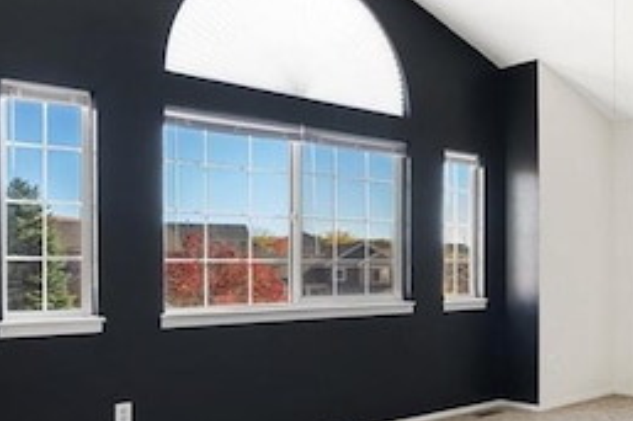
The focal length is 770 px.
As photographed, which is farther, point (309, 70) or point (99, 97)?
point (309, 70)

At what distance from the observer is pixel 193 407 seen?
430 cm

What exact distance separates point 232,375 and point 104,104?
1.56m

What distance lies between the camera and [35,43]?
13.2 feet

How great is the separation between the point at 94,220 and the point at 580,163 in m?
3.59

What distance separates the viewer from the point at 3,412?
12.4 feet

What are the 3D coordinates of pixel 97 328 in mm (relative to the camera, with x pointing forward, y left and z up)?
(4051, 1028, -596)

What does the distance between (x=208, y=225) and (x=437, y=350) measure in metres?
1.84

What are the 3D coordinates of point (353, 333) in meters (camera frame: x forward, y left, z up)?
(4.91, -0.25, -0.79)

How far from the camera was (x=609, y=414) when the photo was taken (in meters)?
5.11

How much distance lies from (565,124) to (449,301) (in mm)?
1673

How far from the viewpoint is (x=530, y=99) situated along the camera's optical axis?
5622mm

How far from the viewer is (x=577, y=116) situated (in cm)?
587

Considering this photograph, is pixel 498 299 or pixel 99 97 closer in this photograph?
pixel 99 97

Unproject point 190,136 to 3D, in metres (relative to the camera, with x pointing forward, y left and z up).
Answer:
(4.55, 0.64, 0.39)

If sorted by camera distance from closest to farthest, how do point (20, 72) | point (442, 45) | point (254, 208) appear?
point (20, 72)
point (254, 208)
point (442, 45)

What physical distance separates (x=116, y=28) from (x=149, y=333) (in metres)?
1.54

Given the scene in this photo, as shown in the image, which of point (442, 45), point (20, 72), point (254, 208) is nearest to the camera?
point (20, 72)

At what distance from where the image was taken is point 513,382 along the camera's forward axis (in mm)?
5580

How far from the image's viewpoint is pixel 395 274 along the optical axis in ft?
17.2

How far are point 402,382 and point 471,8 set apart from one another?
2591 millimetres

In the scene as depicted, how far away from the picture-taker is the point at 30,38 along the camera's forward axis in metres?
4.02
